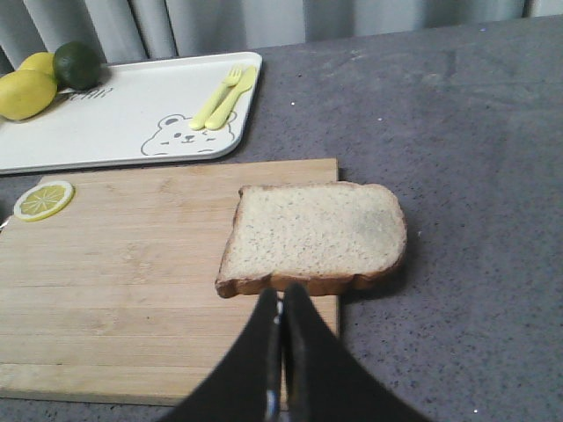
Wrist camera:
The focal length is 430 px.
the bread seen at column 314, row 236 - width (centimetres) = 13.6
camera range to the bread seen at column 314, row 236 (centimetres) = 33.3
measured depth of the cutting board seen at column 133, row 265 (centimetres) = 36.3
